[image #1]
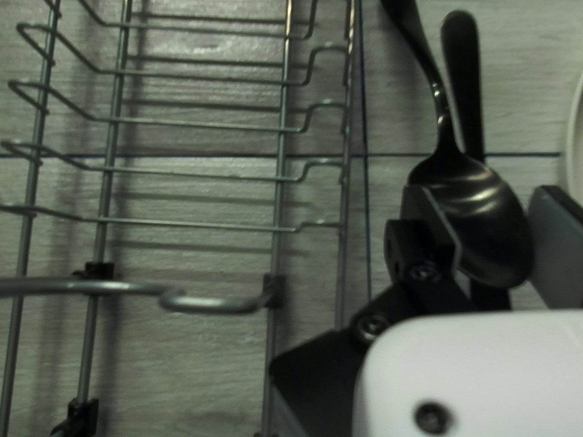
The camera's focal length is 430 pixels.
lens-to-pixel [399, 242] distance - 135 mm.
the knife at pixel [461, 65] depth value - 245 mm.
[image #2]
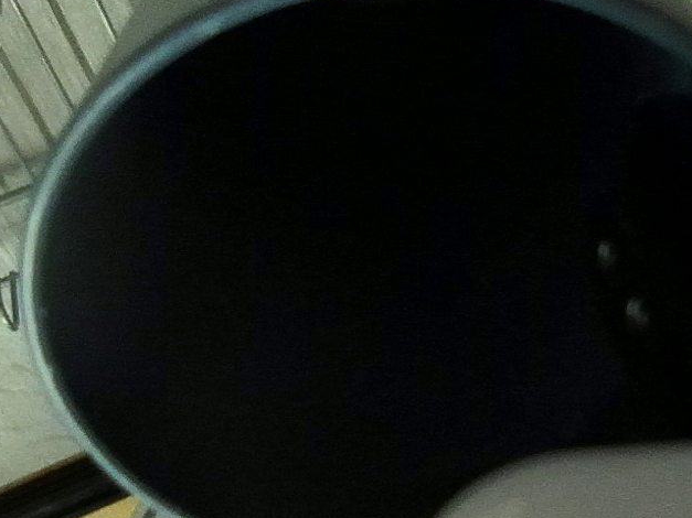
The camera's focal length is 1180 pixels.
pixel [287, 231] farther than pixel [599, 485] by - 105 mm.
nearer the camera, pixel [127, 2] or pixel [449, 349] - Pixel [449, 349].
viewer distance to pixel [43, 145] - 462 mm.
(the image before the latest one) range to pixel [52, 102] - 245 mm.
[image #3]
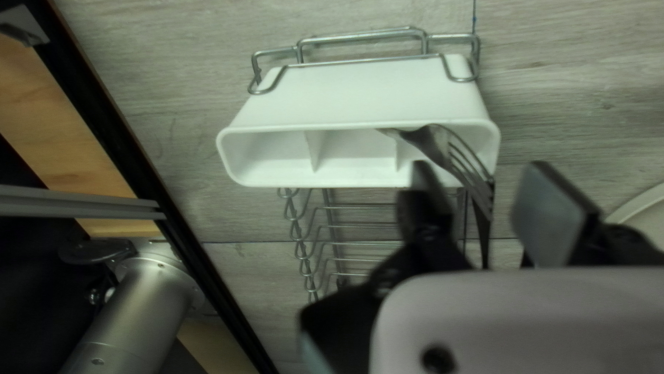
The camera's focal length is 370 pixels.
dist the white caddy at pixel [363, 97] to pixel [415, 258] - 124 mm.
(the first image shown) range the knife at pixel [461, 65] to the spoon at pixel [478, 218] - 136 mm.
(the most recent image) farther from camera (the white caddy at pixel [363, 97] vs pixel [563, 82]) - Pixel [563, 82].
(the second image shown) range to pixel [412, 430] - 165 mm.
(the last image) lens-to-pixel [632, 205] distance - 311 mm.
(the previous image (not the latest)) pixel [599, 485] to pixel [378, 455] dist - 79 mm.
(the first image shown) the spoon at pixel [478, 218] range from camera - 146 mm.
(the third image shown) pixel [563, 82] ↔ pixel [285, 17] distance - 204 mm.
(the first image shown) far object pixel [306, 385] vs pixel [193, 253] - Pixel [193, 253].
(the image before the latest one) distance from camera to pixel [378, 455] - 161 mm.
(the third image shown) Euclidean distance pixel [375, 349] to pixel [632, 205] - 340 mm.
